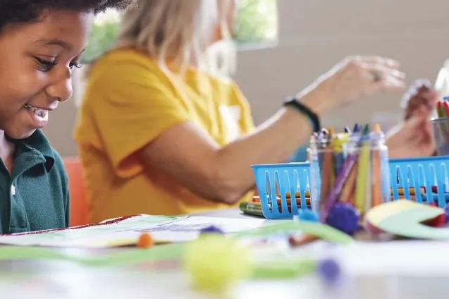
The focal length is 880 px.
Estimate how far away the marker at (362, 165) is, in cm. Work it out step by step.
Edge pixels: (364, 126), (363, 215)
True size parallel to the image plane ≈ 8.2 cm
Size in pixels = √((364 − 363)² + (215 − 126)²) = 89 px
Depth = focal length × true size ÷ size in pixels = 880 × 8.2 ÷ 89 = 81.1 cm
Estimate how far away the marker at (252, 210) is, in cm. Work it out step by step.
Edge pixels: (239, 208), (262, 209)
True size parallel to the image plane ≈ 3.0 cm
Size in pixels = √((262 − 239)² + (209 − 208)²) = 23 px
Depth = focal length × true size ÷ size in pixels = 880 × 3.0 ÷ 23 = 114.8 cm
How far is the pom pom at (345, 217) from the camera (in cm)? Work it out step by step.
Edge pixels: (328, 212), (359, 227)
True size parallel to the image plane ≈ 3.0 cm
Size in pixels = √((359 − 328)² + (227 − 212)²) = 34 px
Depth = focal length × true size ÷ size in pixels = 880 × 3.0 ÷ 34 = 77.6 cm
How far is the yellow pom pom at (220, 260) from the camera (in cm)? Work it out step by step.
Edge pixels: (183, 264), (250, 264)
True size parallel to the image plane ≈ 4.1 cm
Size in pixels = 250 − 183 = 67 px
Depth = focal length × true size ÷ size in pixels = 880 × 4.1 ÷ 67 = 53.9 cm
